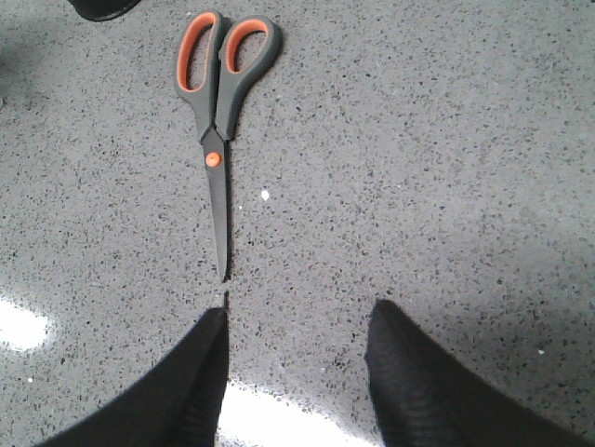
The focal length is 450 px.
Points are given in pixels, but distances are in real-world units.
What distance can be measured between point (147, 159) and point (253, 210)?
0.308 feet

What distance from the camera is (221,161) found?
29.8 cm

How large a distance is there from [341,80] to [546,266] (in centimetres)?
16.4

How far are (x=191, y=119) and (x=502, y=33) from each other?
0.685ft

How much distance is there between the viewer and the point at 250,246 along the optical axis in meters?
0.279

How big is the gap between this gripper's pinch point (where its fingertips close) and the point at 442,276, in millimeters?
144

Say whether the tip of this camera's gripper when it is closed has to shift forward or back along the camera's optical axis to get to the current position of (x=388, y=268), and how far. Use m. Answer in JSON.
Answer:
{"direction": "forward", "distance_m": 0.133}

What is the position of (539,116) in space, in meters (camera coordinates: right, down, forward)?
(0.132, -0.053, 0.253)

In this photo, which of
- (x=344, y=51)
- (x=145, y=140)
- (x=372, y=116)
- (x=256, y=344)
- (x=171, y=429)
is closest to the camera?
(x=171, y=429)

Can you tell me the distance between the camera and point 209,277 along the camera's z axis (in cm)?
27.9

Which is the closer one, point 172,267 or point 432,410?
point 432,410

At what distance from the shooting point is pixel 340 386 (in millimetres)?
238

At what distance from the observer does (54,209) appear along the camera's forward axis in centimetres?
33.3

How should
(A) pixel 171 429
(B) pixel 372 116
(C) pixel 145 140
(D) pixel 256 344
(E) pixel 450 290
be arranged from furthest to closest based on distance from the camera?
(C) pixel 145 140, (B) pixel 372 116, (D) pixel 256 344, (E) pixel 450 290, (A) pixel 171 429

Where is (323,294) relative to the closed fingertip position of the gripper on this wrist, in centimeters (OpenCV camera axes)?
(1.2, 1.4, 13.9)

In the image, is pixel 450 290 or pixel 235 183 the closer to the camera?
pixel 450 290

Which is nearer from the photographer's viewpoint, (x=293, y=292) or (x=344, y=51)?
(x=293, y=292)

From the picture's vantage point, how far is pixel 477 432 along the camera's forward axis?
6.2 centimetres

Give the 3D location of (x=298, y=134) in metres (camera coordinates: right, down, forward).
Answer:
(-0.001, -0.051, 0.295)

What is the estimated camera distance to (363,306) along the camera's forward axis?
24.7 centimetres

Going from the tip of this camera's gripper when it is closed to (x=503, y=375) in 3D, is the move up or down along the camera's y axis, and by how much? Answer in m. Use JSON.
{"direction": "down", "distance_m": 0.045}

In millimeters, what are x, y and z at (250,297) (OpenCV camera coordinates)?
(-30, 49, 268)

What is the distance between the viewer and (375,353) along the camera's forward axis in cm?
10.8

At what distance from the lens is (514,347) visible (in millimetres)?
221

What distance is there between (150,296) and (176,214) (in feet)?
0.179

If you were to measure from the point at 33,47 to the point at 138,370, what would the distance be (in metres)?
0.303

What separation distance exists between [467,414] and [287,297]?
198mm
